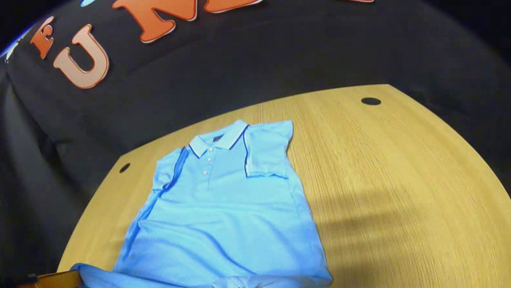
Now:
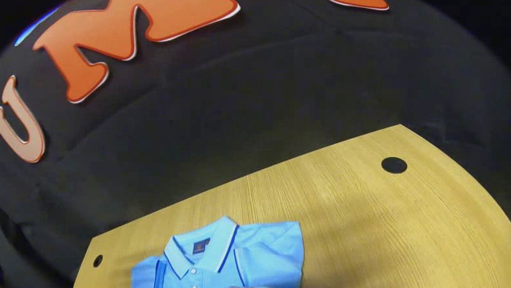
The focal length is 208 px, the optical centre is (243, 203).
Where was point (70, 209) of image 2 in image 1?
[110, 125]
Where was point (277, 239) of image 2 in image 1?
[276, 128]
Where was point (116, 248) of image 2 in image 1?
[142, 158]
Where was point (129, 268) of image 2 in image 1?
[155, 163]
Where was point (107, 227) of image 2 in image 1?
[136, 146]
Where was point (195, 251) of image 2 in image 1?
[214, 140]
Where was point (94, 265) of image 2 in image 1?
[120, 171]
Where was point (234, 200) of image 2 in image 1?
[248, 117]
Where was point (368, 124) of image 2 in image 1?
[357, 78]
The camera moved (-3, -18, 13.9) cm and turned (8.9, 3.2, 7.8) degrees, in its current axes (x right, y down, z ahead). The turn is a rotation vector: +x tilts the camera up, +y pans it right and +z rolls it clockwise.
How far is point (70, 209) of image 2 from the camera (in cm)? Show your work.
In image 1: (110, 125)
Lens distortion: too large to triangulate
Depth ≈ 48.1 cm
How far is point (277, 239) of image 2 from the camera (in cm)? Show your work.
In image 1: (276, 128)
Lens distortion: too large to triangulate
Depth ≈ 31.5 cm
